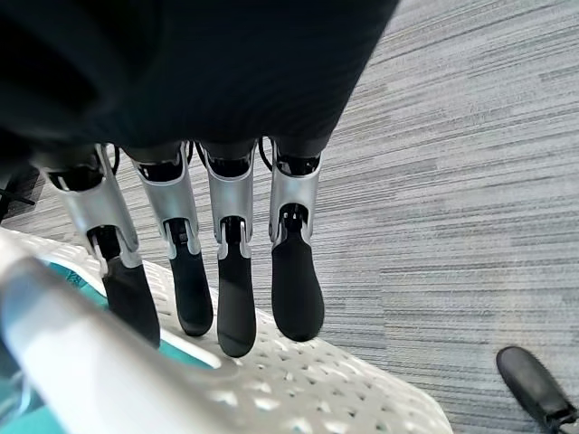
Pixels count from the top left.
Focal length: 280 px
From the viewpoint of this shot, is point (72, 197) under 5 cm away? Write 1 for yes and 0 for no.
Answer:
0
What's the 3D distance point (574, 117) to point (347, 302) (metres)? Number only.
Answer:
0.645
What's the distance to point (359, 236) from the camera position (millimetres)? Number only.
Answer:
799
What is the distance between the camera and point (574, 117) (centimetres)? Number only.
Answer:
59.5
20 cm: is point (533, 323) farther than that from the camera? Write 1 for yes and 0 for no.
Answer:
1
